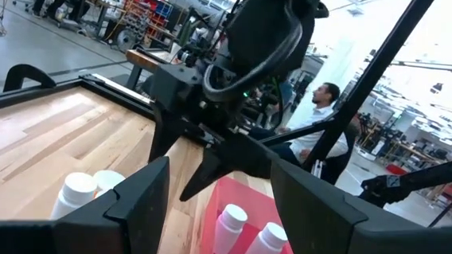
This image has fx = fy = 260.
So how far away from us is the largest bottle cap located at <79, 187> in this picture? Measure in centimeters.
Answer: 28.8 centimeters
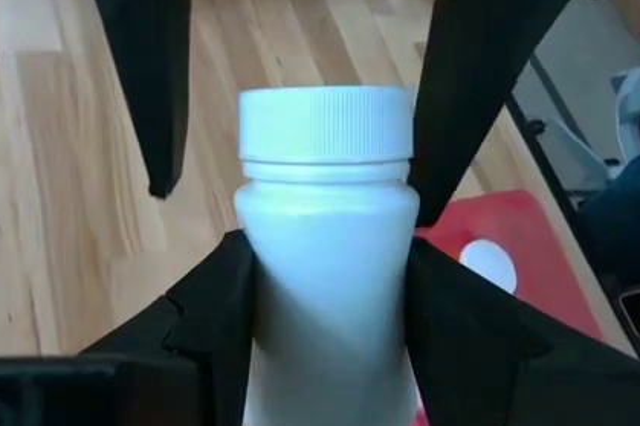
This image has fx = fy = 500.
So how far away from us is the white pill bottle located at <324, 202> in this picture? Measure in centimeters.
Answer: 8.8 centimeters
